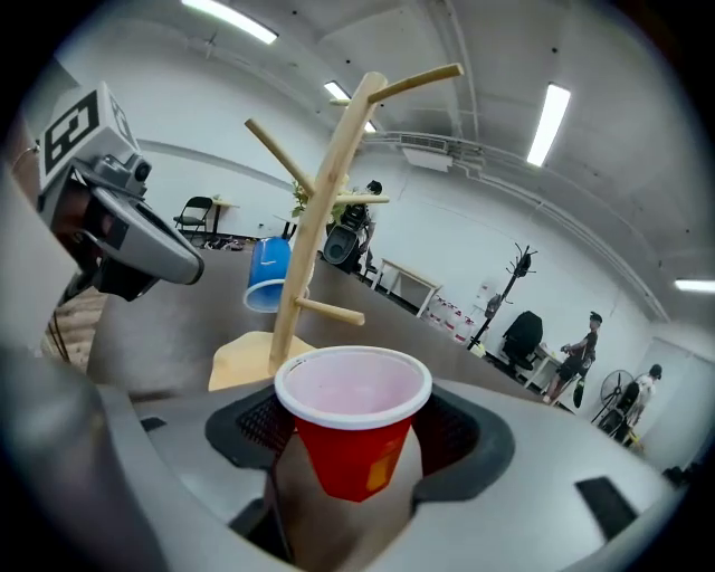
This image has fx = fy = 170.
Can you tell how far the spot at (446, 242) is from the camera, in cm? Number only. 283.3
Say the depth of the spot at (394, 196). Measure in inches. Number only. 130.4
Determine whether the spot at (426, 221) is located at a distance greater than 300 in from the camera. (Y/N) N.
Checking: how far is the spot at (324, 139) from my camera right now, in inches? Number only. 114.7
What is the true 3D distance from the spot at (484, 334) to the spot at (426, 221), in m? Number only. 2.321
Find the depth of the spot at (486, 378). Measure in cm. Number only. 38.4
